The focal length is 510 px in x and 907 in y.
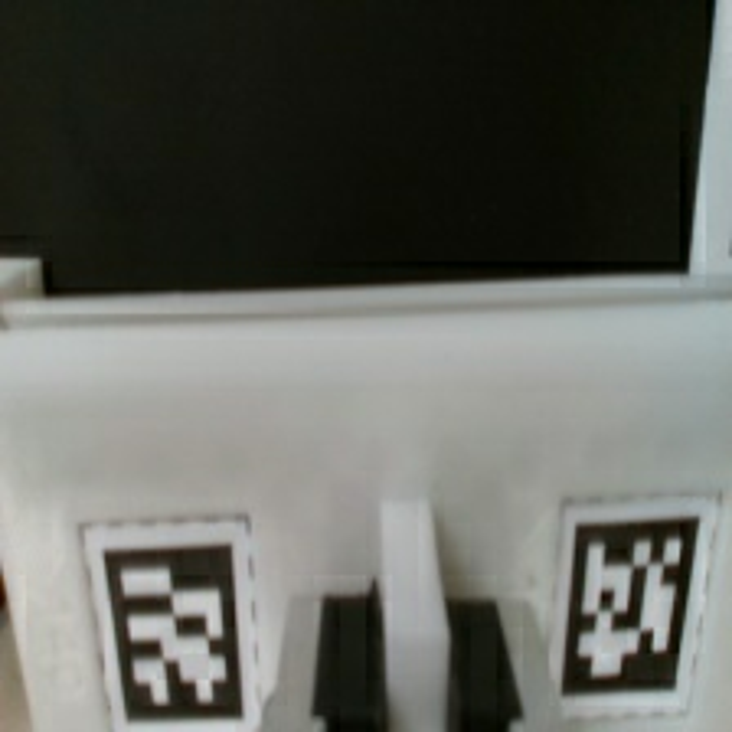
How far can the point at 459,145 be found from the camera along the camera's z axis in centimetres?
13.3

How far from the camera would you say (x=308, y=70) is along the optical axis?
13.0cm

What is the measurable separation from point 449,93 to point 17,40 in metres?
0.107

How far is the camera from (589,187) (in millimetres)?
136

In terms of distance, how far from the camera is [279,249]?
0.137 metres

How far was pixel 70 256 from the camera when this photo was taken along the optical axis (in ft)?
0.444

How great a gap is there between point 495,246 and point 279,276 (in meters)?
0.058

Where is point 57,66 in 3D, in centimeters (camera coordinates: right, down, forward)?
(-7.7, -4.1, 12.8)

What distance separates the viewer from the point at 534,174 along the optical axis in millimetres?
135

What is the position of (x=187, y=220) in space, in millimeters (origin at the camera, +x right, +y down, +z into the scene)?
(-48, -20, 135)

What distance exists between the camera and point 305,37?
12.8cm

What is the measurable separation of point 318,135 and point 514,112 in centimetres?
5.0

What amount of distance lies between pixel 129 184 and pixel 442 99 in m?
0.081

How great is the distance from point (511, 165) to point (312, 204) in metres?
0.052

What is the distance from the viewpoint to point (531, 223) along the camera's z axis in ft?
0.450

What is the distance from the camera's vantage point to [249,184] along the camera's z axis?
134 mm

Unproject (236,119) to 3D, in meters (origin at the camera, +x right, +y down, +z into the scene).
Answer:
(-0.034, -0.034, 0.131)
